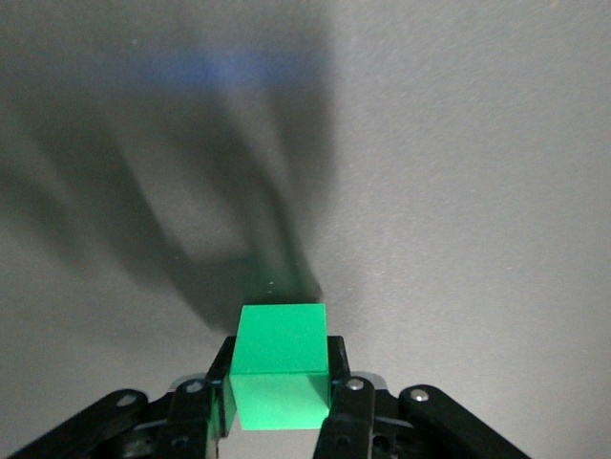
- How far from the camera would you say the point at (477,60) is? Measure in centimetres.
- Roughly 11.4cm.
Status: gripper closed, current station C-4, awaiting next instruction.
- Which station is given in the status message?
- The status message gives the current station as C-4.
- So which is further, the point at (31,402) or the point at (96,296)?
- The point at (31,402).
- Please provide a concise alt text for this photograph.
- A black robotic gripper holds a brightly coloured block above a plain grey surface.
- If I'm looking through this camera, how far away is the green cube at (281,365)? Measure in centimetres.
- Roughly 12.9cm.
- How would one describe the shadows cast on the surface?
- Dark and soft-edged, mostly at the upper left
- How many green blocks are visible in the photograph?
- One green block
- Quick one: the point at (43,77) or the point at (268,403), which is farther out from the camera?
- The point at (268,403).
